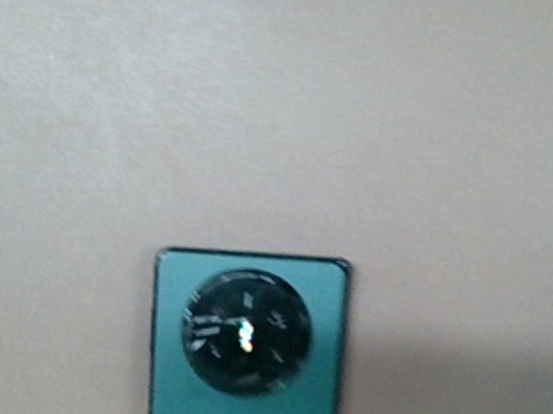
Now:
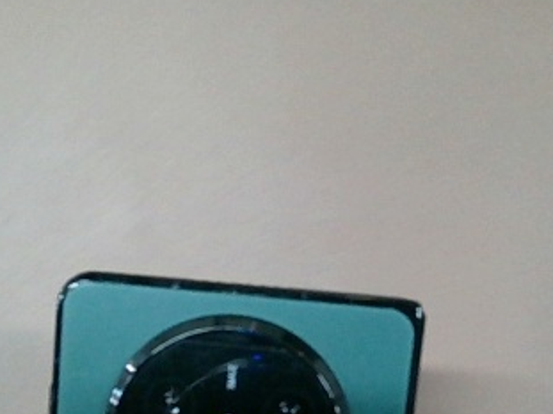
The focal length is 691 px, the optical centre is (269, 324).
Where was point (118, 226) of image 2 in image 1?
out of view
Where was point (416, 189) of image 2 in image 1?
out of view
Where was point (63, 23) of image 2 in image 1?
out of view
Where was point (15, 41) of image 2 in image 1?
out of view
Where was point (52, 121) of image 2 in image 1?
out of view
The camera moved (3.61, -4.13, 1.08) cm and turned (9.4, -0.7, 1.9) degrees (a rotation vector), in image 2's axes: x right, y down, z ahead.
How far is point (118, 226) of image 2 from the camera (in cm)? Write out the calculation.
Same point in image 1: out of view, so can't triangulate
Depth ≈ 25.0 cm
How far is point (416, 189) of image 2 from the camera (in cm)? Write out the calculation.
Same point in image 1: out of view, so can't triangulate
Depth ≈ 24.5 cm
